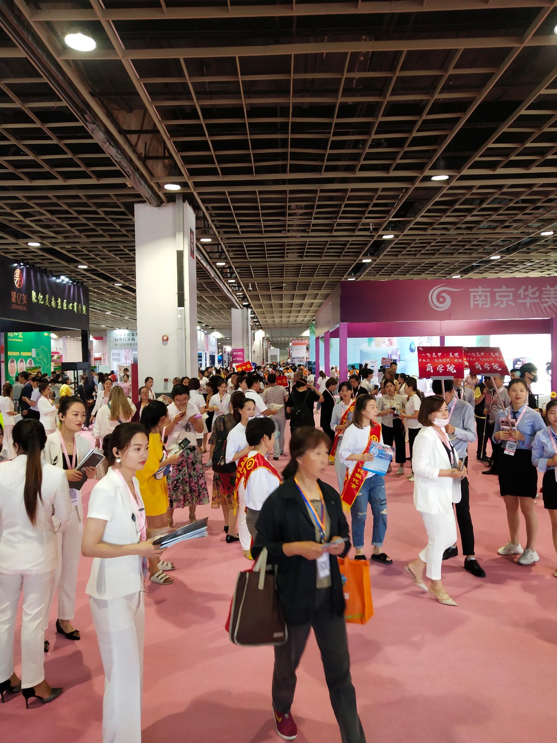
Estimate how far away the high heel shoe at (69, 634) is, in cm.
458.0
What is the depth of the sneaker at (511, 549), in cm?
634.4
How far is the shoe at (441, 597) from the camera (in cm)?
511.4
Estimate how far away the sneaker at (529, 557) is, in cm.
609.3
